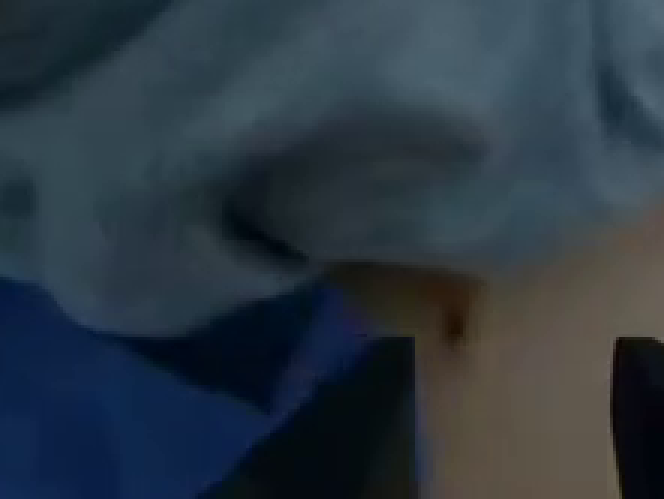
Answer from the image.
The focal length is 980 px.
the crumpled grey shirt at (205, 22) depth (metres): 0.12
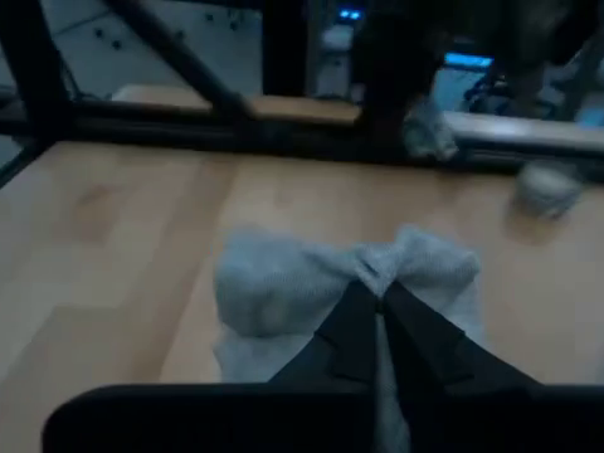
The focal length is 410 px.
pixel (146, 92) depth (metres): 0.55
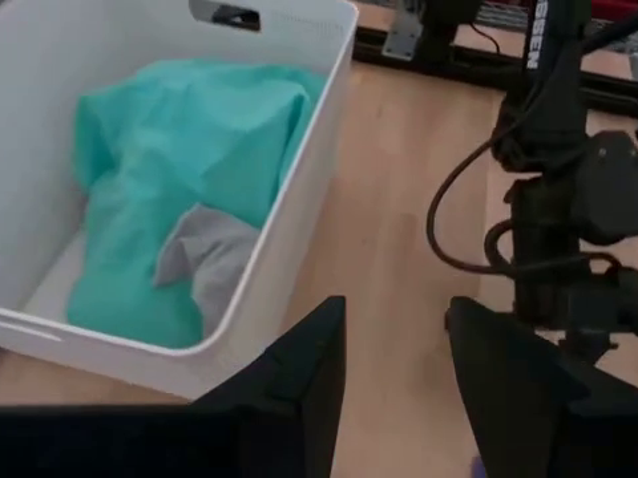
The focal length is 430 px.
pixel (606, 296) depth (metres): 0.30
